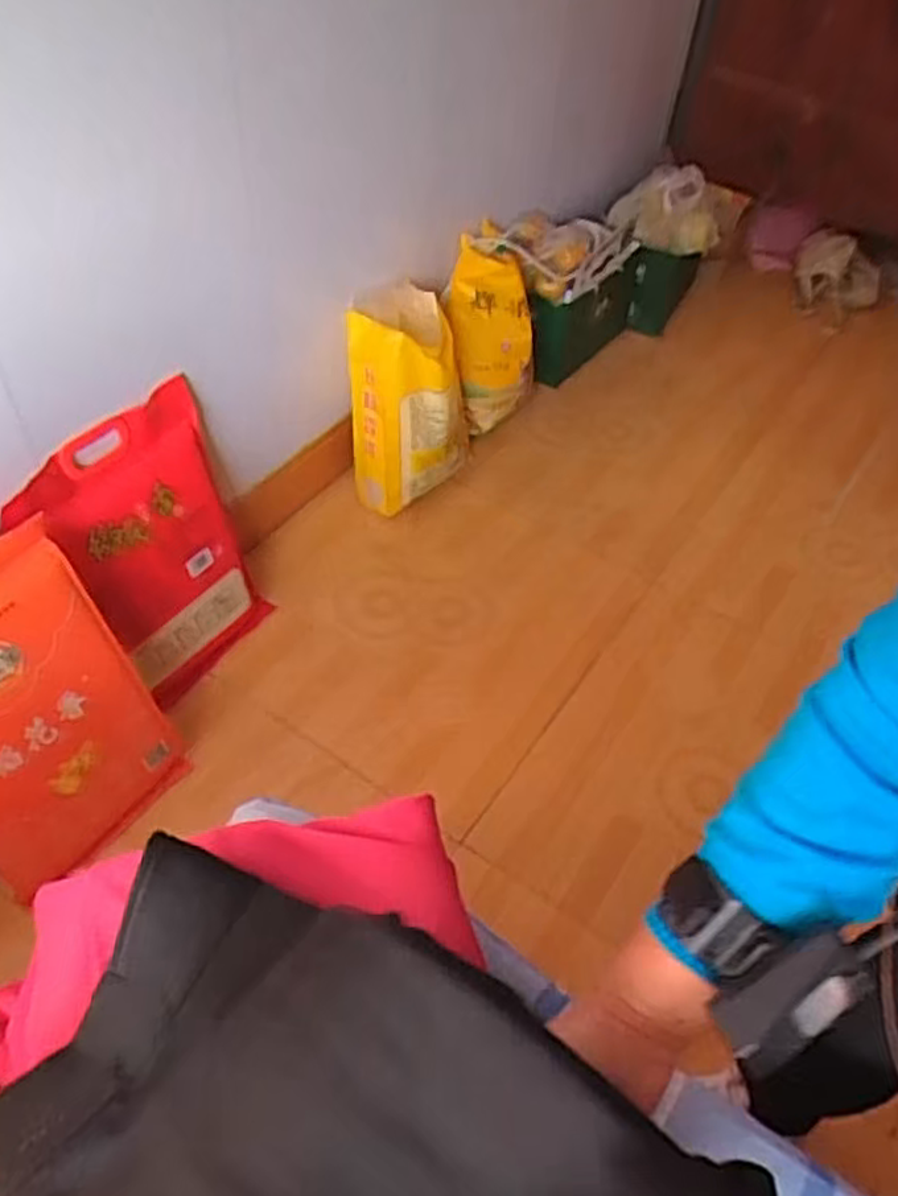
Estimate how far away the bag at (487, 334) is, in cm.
165.9
